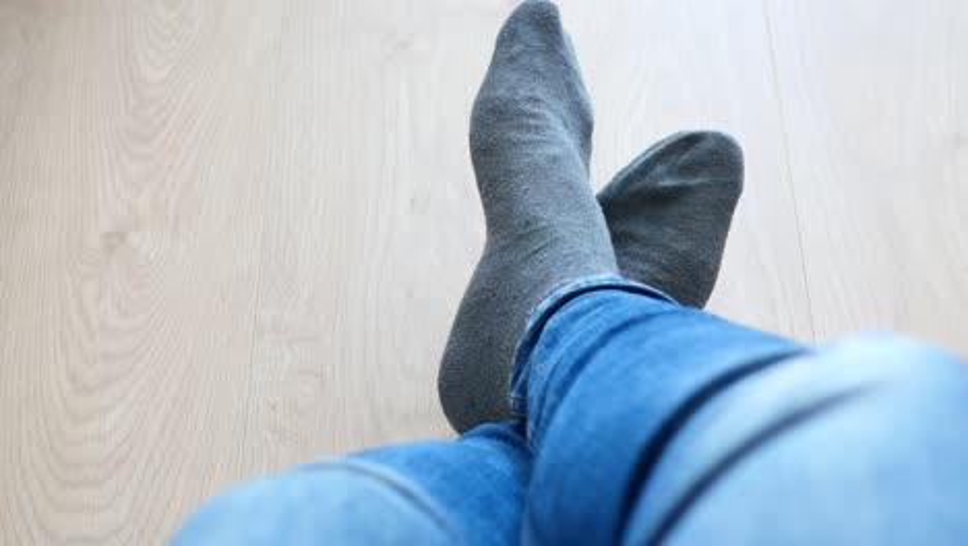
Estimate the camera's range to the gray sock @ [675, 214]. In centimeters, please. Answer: That's 93.3 cm.
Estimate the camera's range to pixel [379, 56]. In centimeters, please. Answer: That's 100.4 cm.
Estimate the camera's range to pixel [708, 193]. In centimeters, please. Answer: That's 92.5 cm.
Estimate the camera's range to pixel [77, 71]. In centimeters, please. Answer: That's 101.7 cm.
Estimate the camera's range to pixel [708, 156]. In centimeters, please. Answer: That's 93.0 cm.
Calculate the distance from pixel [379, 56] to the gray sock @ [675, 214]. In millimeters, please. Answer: My estimate is 264 mm.
